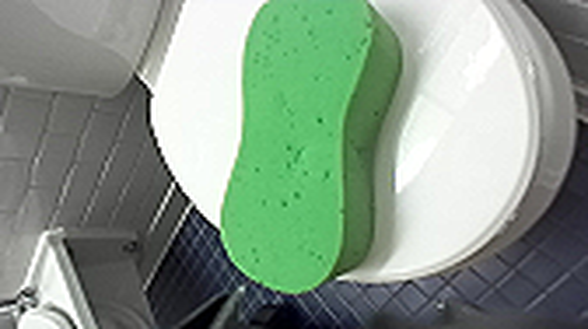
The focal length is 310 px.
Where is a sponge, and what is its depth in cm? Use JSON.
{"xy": [302, 141], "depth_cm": 22.5}
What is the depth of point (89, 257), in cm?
94.9
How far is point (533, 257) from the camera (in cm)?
53.4
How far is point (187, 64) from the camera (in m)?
0.41
